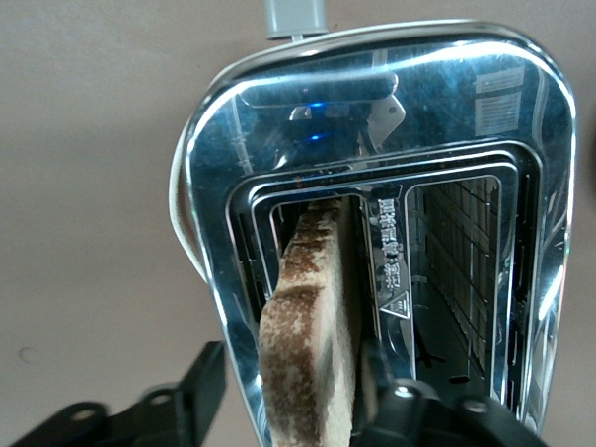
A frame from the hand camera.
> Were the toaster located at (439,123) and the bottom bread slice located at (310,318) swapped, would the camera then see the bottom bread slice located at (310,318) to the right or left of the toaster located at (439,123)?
right
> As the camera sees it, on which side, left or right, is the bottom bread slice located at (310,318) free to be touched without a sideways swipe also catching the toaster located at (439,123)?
left
